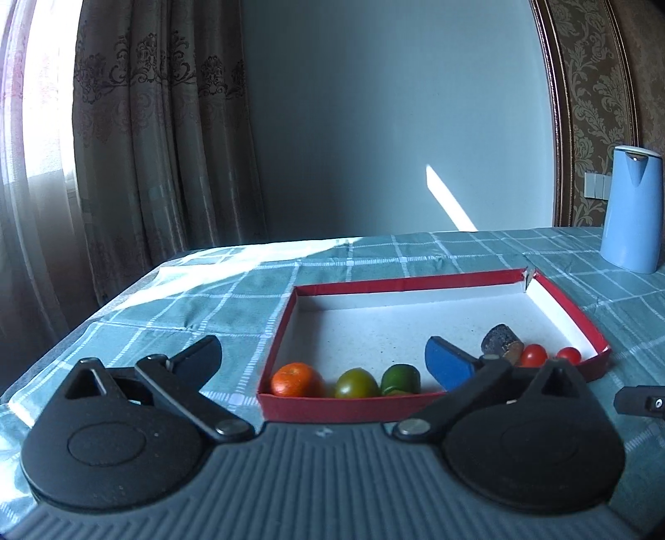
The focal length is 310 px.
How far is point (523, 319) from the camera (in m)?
0.305
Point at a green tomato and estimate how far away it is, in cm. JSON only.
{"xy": [356, 383], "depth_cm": 21.7}
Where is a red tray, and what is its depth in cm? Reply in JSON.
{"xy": [341, 405], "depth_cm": 20.3}
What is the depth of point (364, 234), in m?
1.263
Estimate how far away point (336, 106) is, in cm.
111.9
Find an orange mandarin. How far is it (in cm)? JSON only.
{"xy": [296, 379], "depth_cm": 22.2}
